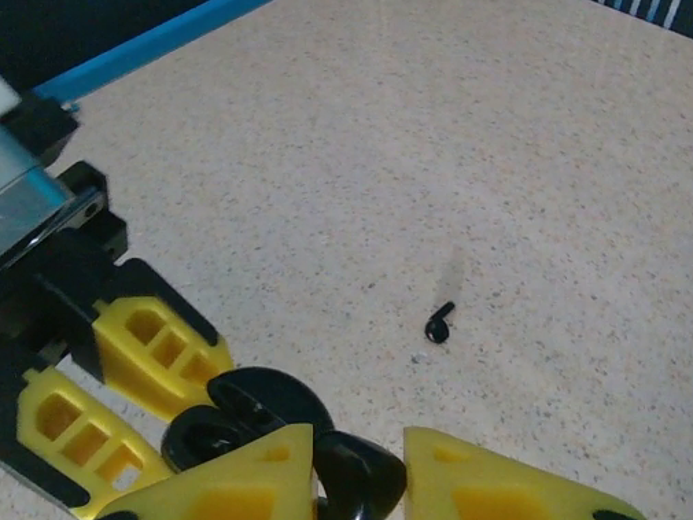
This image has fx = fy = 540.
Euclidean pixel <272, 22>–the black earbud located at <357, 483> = 61.5 cm
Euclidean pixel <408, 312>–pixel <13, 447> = 26.0 cm
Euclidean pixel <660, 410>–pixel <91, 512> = 29.7 cm
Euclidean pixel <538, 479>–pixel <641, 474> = 26.9 cm
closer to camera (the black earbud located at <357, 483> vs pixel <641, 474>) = the black earbud located at <357, 483>
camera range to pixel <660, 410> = 30.4 cm
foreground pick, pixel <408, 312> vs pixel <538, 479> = pixel <538, 479>
